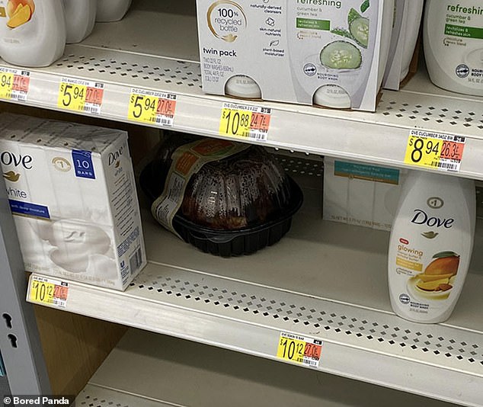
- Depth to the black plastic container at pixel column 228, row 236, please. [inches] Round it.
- 66 inches
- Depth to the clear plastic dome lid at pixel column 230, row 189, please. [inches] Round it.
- 66 inches
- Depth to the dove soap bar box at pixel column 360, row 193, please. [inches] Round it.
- 68 inches
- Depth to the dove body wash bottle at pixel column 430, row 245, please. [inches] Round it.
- 58 inches
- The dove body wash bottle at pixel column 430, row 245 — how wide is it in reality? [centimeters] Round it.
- 10 centimeters
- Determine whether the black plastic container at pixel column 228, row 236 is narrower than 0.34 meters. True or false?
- true
